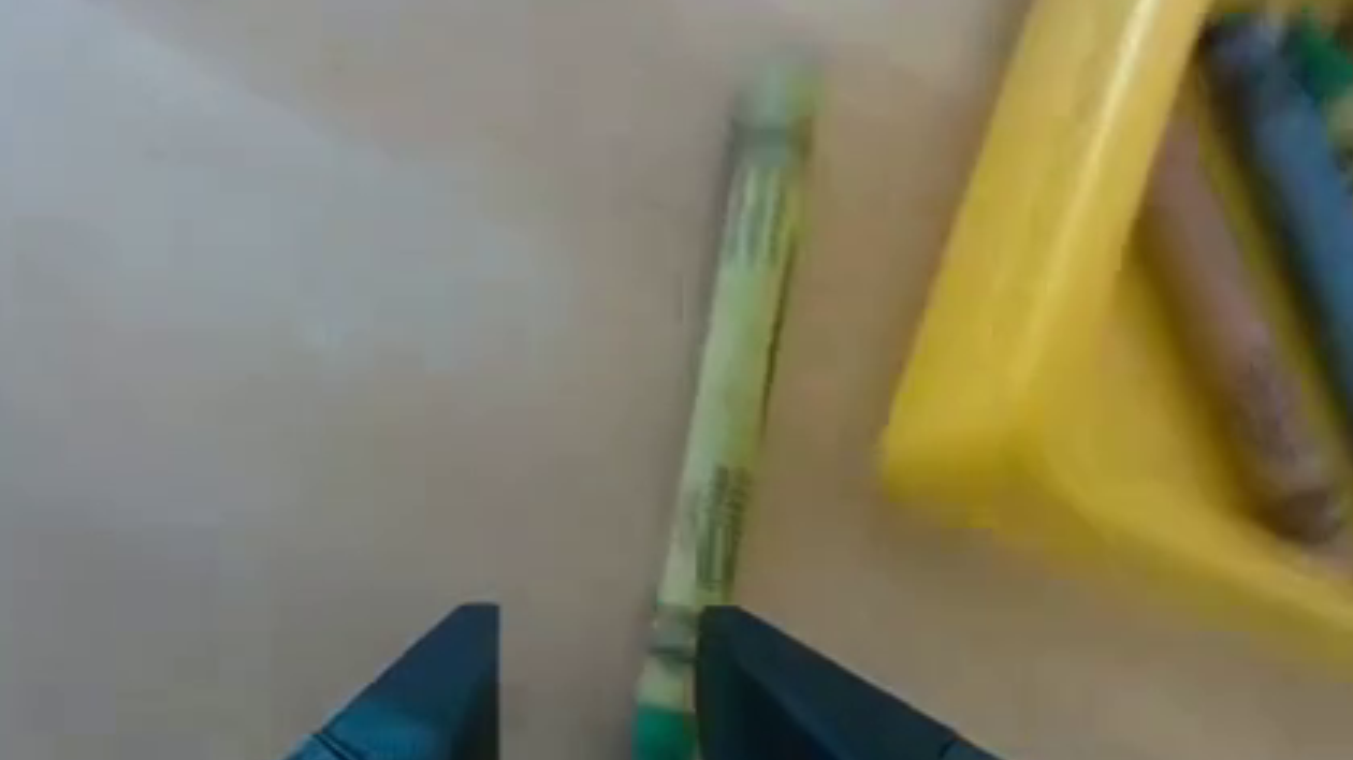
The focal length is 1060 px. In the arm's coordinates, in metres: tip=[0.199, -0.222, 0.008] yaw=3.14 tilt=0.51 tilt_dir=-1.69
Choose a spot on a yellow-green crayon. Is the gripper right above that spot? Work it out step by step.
Yellow-green crayon: at (723, 462)
Going straight down, the gripper lands at: (606, 662)
Offset right in the picture ≈ 0.015 m
Offset up in the picture ≈ 0.024 m
Picture right, in the arm's axes = (cos(yaw), sin(yaw)) = (cos(3.14), sin(3.14)) = (-1.000, 0.002)
Picture up, in the arm's axes = (-sin(yaw), cos(yaw)) = (-0.002, -1.000)
Move = offset right · picture right + offset up · picture up = 0.015 · (-1.000, 0.002) + 0.024 · (-0.002, -1.000) = (-0.015, -0.024) m
Target = tip + move = (0.199, -0.222) + (-0.015, -0.024) = (0.184, -0.246) m
Distance to move = √((-0.015)² + (-0.024)²) = 0.028 m
Lined up (within 0.02 m)? 0.028 ≥ 0.02, so no
